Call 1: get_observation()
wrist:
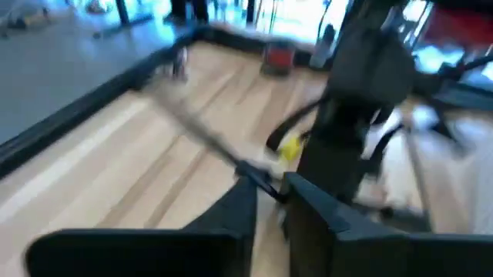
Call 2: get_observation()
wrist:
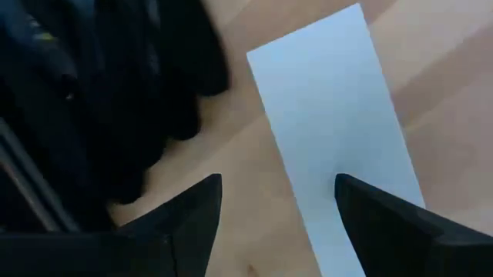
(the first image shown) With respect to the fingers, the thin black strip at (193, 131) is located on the left.
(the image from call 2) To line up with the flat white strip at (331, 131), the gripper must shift right.
